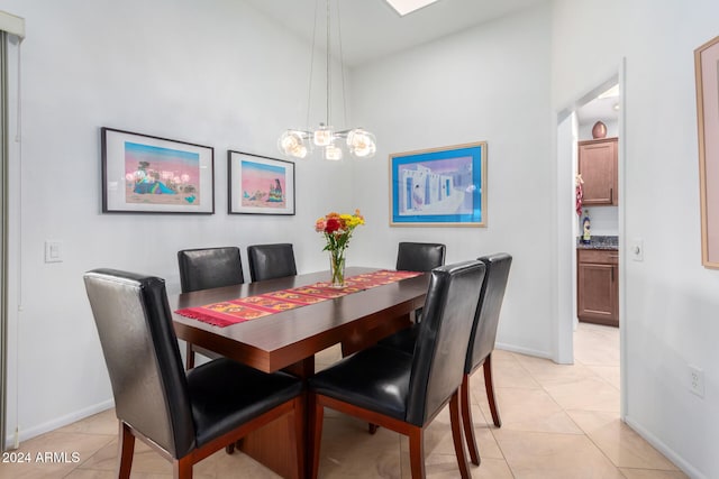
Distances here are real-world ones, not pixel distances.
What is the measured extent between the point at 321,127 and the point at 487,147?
1775mm

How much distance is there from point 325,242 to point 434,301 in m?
2.77

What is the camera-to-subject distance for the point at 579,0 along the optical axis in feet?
8.38

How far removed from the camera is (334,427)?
2080 mm

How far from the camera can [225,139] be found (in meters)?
2.97

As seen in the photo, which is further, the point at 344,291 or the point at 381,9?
the point at 381,9

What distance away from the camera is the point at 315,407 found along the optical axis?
1570 mm

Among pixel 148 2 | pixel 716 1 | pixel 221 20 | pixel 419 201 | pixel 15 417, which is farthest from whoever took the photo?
pixel 419 201

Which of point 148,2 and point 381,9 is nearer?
point 148,2

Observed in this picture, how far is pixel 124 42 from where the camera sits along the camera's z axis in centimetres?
233

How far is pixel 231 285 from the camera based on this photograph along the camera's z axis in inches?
97.3

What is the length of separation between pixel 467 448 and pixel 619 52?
2.44 meters

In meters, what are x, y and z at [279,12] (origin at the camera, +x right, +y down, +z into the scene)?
(-0.74, -2.09, 3.24)

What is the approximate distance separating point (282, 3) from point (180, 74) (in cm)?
117

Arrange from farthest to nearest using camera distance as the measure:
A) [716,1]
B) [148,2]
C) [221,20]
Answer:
[221,20], [148,2], [716,1]

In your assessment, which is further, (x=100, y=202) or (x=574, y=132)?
(x=574, y=132)

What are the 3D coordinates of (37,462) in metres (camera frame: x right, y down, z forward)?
(-1.61, 1.12, 1.76)

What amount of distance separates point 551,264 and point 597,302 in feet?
5.08

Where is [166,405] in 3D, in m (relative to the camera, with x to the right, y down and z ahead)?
(-0.61, 0.53, 1.12)

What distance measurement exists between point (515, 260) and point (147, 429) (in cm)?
302

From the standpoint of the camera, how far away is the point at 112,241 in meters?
2.29

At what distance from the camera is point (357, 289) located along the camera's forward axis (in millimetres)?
2188

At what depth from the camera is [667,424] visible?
1.77m
